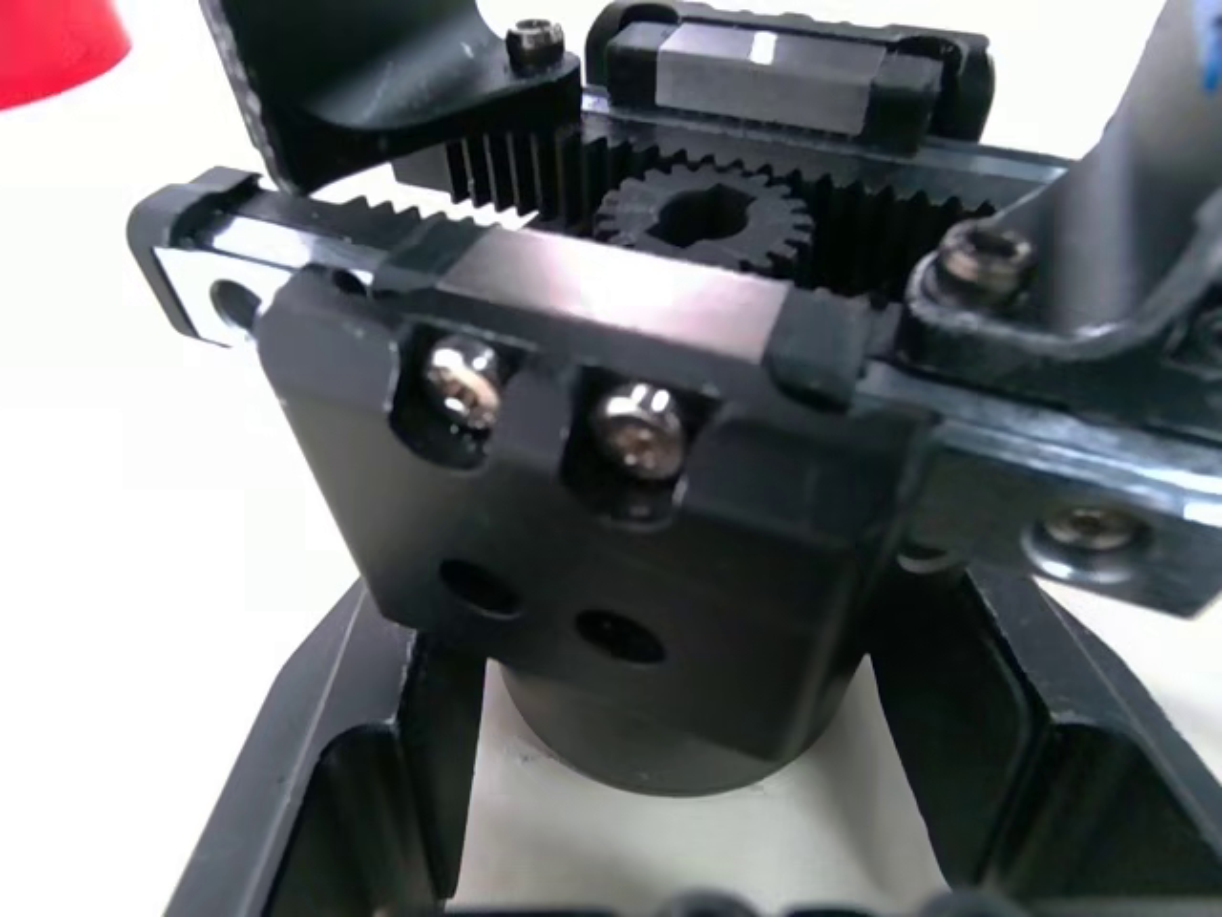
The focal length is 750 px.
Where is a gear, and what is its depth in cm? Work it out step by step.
Pixel: (722, 218)
Edges: (609, 194), (813, 234)
Apparent span = sqrt((813 - 609)^2 + (234 - 194)^2) = 208 px
Actual span ≈ 1.7 cm
Distance = focal length * actual span / apparent span = 750 * 1.7 / 208 = 6.1 cm
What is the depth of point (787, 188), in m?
0.06
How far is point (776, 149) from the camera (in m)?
0.06
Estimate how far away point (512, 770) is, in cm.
8.8
